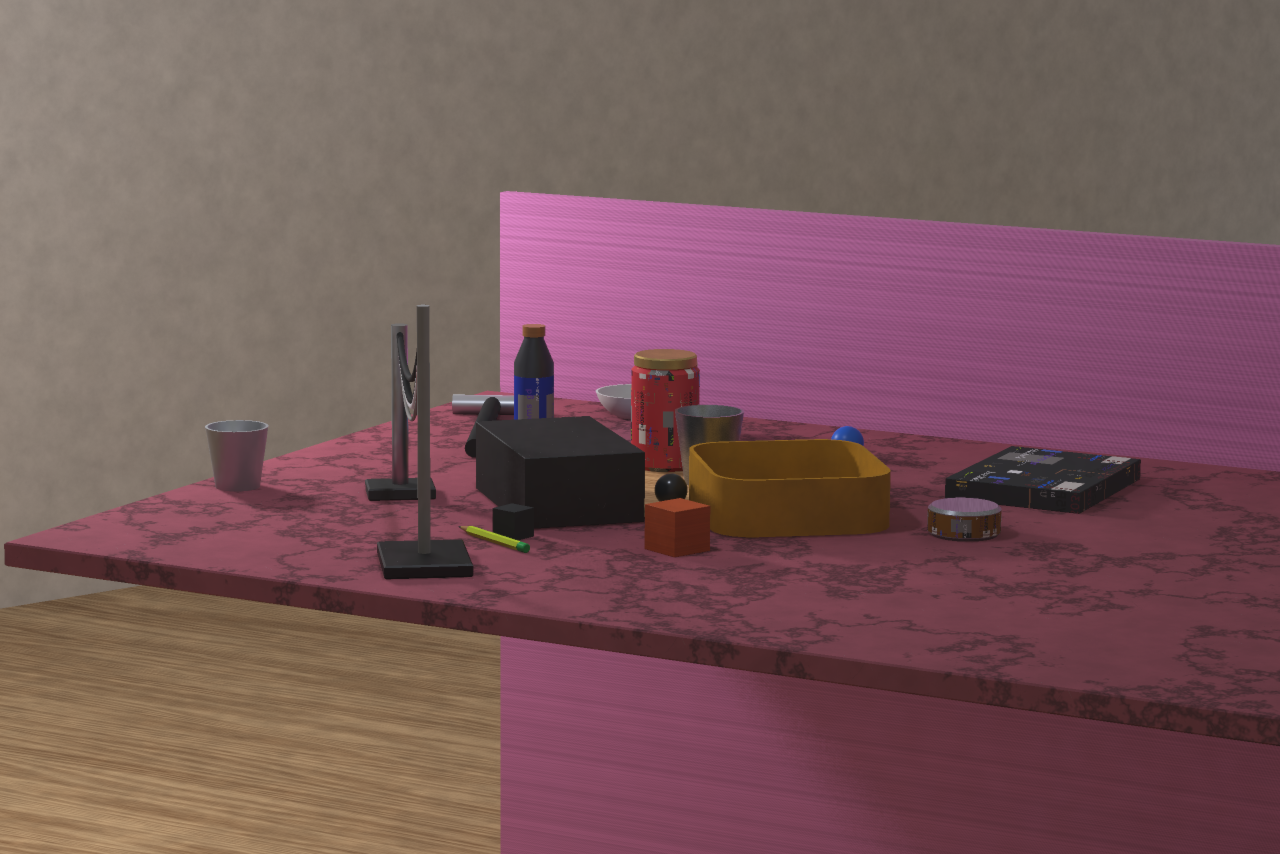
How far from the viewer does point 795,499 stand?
366.2cm

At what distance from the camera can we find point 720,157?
7.554 metres

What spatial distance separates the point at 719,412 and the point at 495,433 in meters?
0.314

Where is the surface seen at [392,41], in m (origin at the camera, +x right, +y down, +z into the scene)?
(-0.538, -0.838, 6.921)

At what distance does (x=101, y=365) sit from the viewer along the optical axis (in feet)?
21.634

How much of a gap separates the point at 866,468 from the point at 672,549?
350 millimetres

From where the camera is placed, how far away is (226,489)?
389.7 centimetres

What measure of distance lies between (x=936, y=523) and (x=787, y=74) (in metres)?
4.091

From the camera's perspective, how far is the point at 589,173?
7316mm

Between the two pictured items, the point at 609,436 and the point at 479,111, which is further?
the point at 479,111

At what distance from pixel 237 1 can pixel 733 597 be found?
11.708 feet

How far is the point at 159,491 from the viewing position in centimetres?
672.8

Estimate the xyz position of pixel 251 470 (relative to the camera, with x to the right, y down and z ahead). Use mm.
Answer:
(-475, 53, 3894)

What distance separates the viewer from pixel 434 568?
346.3 centimetres

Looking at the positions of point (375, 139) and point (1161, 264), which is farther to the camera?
point (375, 139)

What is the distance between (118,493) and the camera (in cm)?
666.7

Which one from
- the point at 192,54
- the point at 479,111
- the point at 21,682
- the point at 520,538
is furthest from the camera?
the point at 479,111
